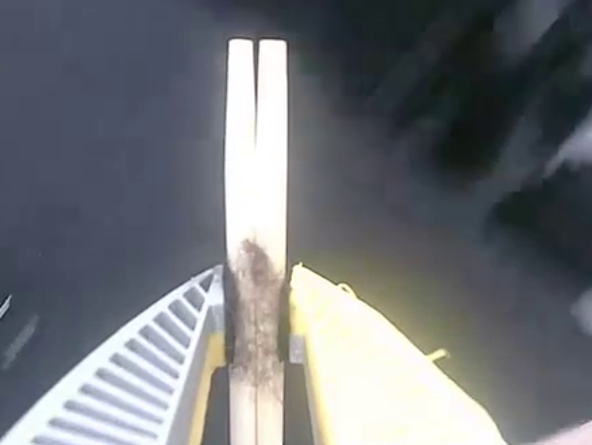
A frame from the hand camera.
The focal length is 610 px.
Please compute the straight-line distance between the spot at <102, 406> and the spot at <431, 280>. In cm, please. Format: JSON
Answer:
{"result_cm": 36.9}
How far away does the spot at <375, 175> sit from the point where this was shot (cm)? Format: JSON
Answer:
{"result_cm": 47.3}
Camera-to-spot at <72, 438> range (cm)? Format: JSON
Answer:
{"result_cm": 8.4}
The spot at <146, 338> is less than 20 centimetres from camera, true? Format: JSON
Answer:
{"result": true}
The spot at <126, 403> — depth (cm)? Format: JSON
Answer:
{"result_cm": 9.2}
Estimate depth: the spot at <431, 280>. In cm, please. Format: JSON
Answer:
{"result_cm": 43.7}
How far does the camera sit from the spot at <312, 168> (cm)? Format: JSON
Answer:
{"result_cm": 45.2}
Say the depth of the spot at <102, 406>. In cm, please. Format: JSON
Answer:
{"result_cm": 9.0}
